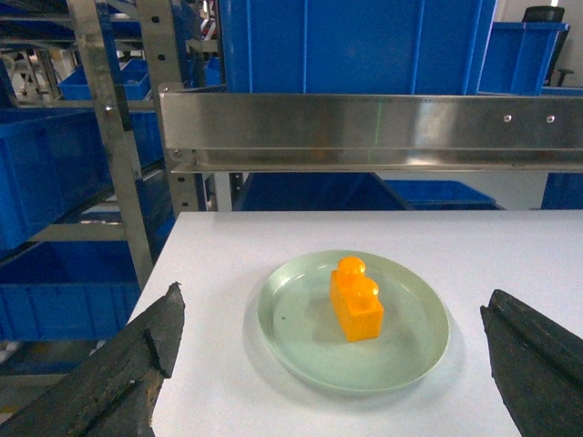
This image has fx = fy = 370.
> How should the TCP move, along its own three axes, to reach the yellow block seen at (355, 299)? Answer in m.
Right 0.040 m; down 0.149 m; forward 0.175 m.
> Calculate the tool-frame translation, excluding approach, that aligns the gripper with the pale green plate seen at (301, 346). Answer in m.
Left 0.008 m; down 0.194 m.
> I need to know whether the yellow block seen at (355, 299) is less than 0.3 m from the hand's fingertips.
Yes.
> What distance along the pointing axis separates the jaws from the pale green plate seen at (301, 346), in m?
Approx. 0.162 m.
